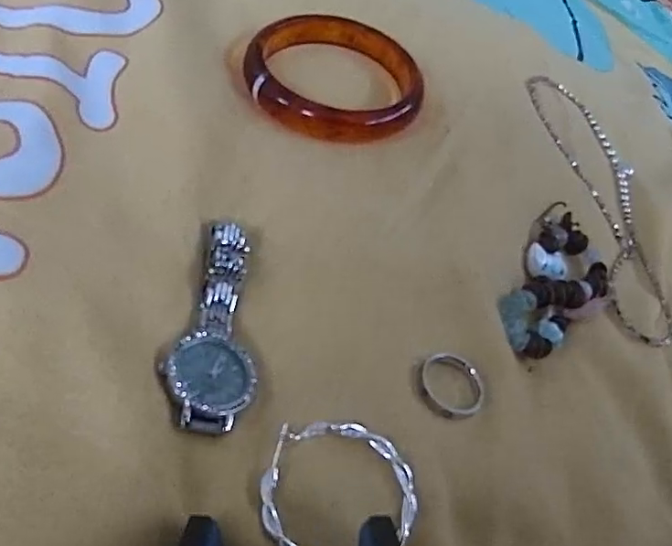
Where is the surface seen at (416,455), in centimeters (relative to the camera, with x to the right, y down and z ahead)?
(2.2, 4.8, 14.3)

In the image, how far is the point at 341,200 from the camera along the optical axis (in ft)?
0.61

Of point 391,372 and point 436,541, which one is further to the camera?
point 391,372

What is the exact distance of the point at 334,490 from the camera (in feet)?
0.42

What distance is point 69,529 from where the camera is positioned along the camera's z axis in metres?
0.10

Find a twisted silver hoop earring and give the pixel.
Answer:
(338, 497)

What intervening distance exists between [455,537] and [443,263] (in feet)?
0.29

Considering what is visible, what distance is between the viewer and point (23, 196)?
139 mm

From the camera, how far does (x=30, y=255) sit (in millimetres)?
130

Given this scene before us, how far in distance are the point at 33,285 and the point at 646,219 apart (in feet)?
0.91

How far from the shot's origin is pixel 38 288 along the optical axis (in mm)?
126

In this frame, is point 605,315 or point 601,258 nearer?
point 605,315

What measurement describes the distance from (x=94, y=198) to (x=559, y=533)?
0.550 feet

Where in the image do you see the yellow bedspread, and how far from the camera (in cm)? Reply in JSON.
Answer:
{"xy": [26, 502], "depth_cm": 9.7}

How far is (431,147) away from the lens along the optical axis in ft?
0.72

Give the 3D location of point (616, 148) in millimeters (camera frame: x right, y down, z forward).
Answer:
(161, -78, 292)

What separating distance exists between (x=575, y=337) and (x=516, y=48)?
0.19 meters

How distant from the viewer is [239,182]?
0.578 ft

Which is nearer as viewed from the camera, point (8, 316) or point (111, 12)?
point (8, 316)
